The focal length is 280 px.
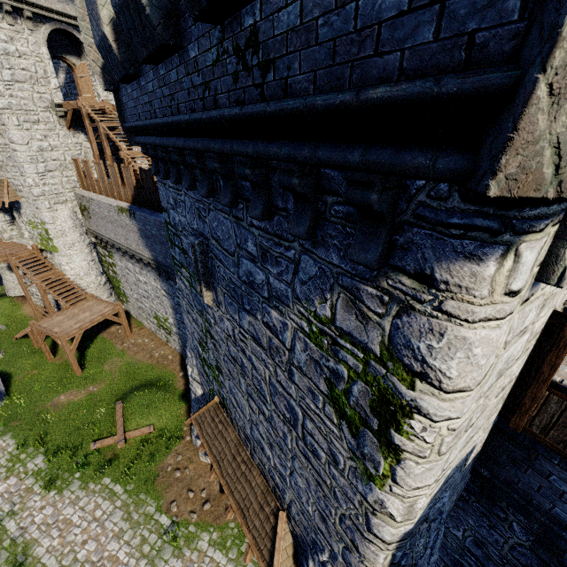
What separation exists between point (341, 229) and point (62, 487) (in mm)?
17517

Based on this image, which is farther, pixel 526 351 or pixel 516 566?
pixel 516 566

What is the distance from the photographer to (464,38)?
4.44ft

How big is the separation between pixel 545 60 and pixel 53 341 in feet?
90.3

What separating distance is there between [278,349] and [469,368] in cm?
310

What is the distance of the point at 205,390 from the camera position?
1180 cm

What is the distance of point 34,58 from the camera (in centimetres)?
1728

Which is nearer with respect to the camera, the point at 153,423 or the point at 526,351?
the point at 526,351

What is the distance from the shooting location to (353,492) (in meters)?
4.26

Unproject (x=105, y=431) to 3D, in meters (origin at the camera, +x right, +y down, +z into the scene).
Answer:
(-9.54, 7.92, 15.23)

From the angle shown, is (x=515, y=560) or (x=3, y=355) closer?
(x=515, y=560)

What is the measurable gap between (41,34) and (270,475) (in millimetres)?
26720

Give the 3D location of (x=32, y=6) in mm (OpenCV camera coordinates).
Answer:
(-14549, -16037, 16422)

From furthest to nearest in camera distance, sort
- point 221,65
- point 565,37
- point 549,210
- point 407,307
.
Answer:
1. point 221,65
2. point 407,307
3. point 549,210
4. point 565,37

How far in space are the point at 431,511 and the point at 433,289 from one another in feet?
14.0

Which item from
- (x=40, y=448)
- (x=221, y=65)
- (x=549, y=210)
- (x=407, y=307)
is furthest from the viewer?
(x=40, y=448)

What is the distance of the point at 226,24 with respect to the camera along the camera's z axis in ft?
9.49

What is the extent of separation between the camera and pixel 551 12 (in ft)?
3.40

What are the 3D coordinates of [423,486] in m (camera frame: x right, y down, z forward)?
(1.70, 2.48, 3.46)

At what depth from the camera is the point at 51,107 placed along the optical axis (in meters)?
18.5

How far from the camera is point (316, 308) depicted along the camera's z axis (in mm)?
3773

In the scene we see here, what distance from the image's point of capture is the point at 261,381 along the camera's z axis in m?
6.18

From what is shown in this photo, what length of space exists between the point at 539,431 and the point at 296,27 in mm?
6030
